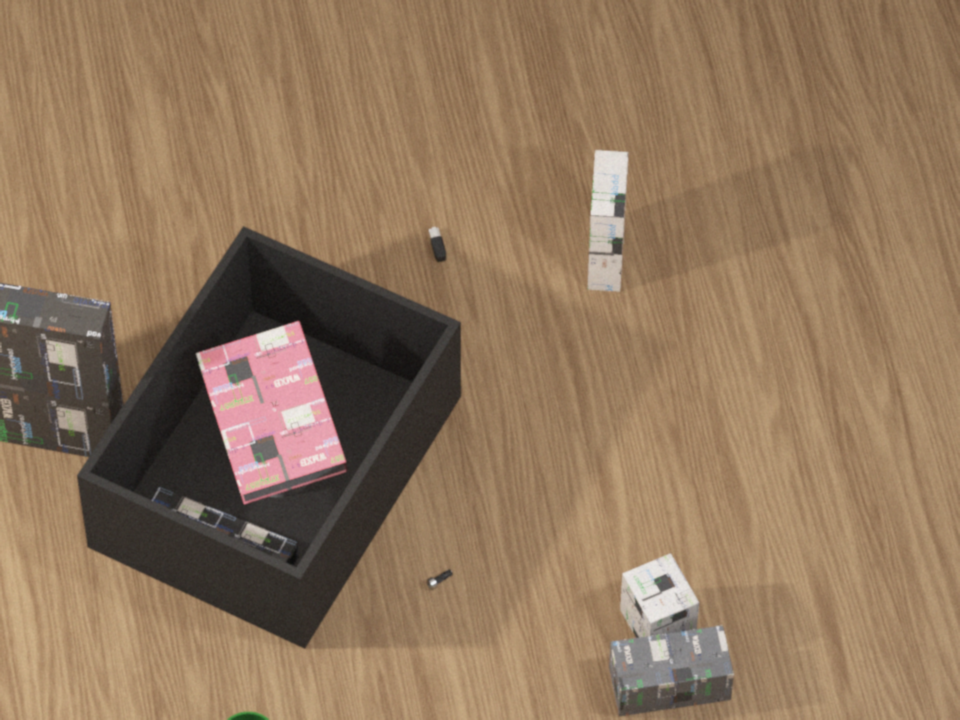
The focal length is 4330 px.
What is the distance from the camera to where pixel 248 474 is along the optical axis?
5.13 metres

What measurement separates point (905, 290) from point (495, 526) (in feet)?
2.03

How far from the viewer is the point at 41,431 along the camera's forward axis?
527.4cm

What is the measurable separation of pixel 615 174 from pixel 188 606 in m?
0.75

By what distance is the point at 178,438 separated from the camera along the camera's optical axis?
5.32 metres

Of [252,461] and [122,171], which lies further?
[122,171]

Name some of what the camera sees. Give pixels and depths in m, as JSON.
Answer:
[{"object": "box", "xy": [671, 670], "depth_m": 5.074}]

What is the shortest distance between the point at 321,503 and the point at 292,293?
0.876ft

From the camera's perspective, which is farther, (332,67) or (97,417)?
(332,67)

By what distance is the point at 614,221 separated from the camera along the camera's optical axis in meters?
5.30

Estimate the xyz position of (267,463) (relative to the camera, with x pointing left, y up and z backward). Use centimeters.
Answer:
(25.2, -12.3, -513.8)

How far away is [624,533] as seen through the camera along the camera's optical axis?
5.25 meters

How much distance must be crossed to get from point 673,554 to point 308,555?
0.48m

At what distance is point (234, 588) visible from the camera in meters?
5.12

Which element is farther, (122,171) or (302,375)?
(122,171)

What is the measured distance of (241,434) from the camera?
16.902ft

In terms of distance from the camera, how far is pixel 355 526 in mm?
5147

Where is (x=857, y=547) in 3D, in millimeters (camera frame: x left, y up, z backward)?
(-456, -227, -5238)
